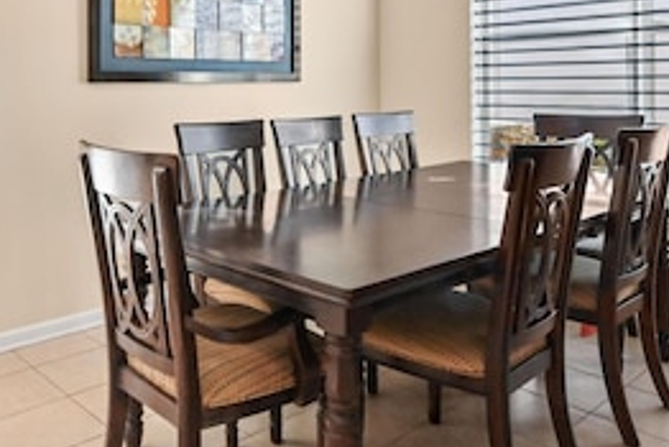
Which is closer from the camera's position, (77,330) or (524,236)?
(524,236)

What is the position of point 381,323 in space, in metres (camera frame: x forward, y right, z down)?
(2.04, 0.11, 0.26)

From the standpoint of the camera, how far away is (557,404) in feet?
6.86

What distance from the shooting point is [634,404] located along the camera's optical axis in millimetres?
2750

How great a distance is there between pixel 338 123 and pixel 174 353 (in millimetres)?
1709

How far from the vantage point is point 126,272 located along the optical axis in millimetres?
1652

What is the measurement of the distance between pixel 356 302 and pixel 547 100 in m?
2.86

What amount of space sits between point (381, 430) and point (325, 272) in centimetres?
109

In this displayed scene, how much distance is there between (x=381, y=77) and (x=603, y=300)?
2.66 metres

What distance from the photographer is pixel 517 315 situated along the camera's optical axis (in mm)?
1855

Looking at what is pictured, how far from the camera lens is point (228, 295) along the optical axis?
233cm

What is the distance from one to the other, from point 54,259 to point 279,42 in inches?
71.7

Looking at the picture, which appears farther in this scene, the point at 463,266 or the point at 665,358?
the point at 665,358

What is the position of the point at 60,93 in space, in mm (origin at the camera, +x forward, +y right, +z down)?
(2889, -1275, -597)

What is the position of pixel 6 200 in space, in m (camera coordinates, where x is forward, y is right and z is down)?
(2.78, -1.45, -0.10)

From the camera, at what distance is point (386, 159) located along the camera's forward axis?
325cm

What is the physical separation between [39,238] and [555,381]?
7.00 ft

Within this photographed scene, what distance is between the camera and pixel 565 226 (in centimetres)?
196

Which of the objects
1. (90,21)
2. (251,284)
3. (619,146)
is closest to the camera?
(251,284)

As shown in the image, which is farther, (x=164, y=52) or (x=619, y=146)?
(x=164, y=52)

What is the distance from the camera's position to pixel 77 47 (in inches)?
115

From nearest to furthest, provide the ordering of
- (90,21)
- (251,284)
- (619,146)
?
(251,284) < (619,146) < (90,21)

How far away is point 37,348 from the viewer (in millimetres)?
2924
